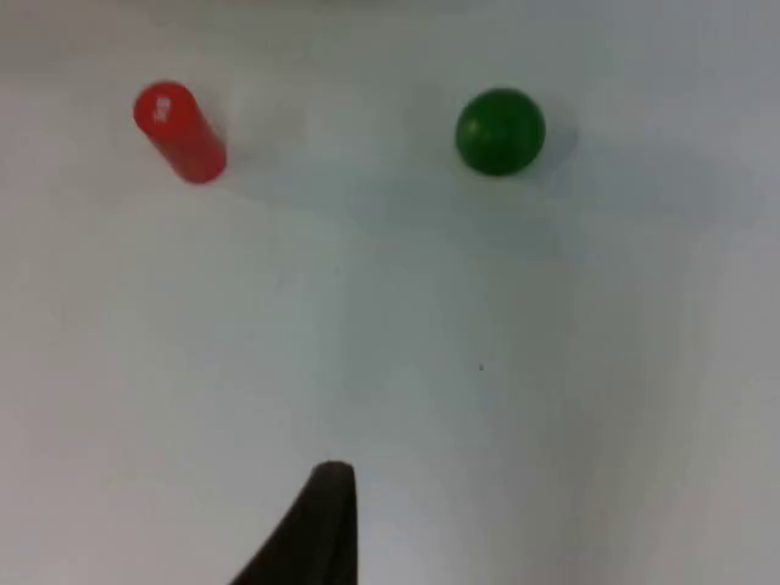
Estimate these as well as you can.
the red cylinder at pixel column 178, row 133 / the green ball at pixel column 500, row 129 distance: 15.2 cm
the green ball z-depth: 36.1 cm
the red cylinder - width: 2.7 cm
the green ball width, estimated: 4.4 cm
